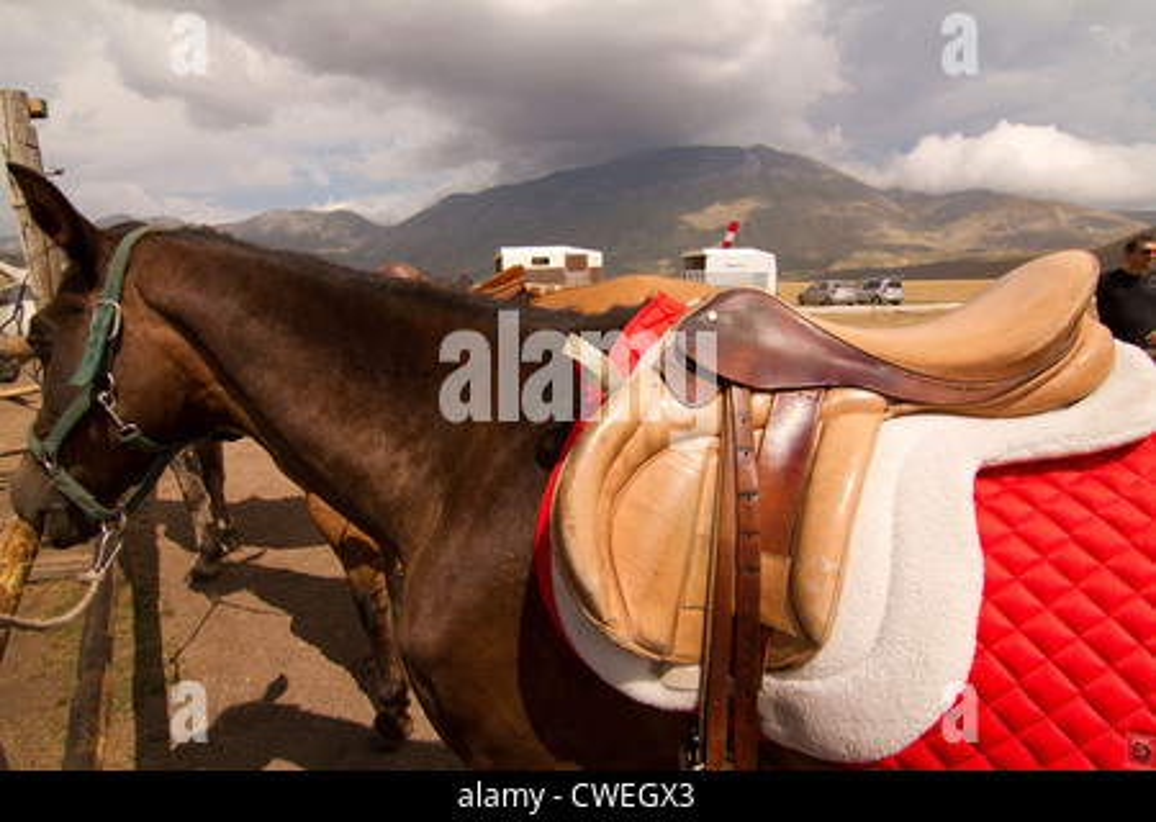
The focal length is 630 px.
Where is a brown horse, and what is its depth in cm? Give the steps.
Position in the image: (348, 455)
Endpoints: (14, 173), (682, 738)
Size in pixels = √((682 − 14)² + (738 − 173)²) = 875 px
Real size ≈ 125.0 cm
Depth = focal length × real size / size in pixels = 630 × 125.0 / 875 = 90.0 cm
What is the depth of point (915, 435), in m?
0.717
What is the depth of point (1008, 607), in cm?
65.0
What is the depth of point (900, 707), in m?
0.627
